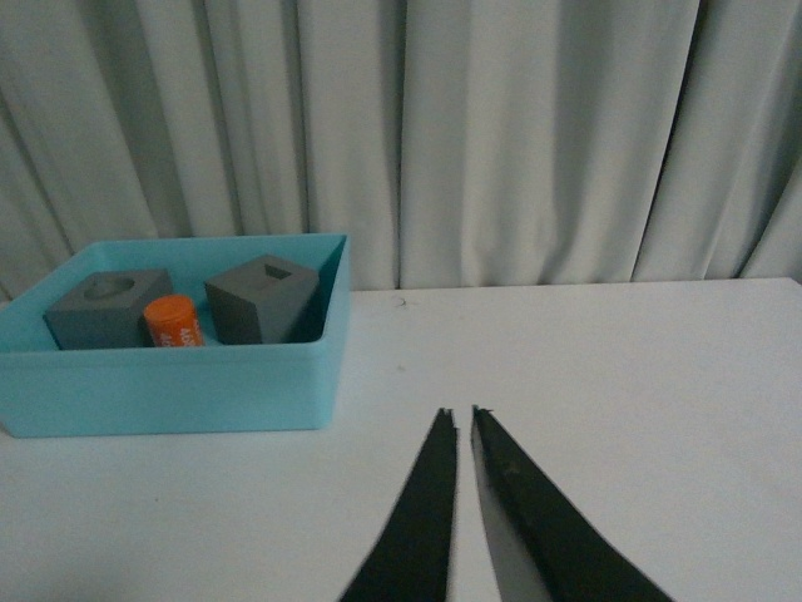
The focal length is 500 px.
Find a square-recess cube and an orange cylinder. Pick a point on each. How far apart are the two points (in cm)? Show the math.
Square-recess cube: pixel (260, 300), depth ≈ 50.2 cm
Orange cylinder: pixel (171, 316), depth ≈ 48.6 cm
Difference in the image plane ≈ 8.4 cm
Depth difference = 50.2 - 48.6 = 1.6 cm
Straight-line distance = sqrt(difference in the image plane^2 + depth difference^2) = sqrt(8.4^2 + 1.6^2) = 8.6 cm
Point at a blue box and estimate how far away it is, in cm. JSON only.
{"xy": [216, 388], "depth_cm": 42.7}
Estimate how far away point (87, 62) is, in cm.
52.7
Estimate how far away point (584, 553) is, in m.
0.063
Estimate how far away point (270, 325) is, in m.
0.522
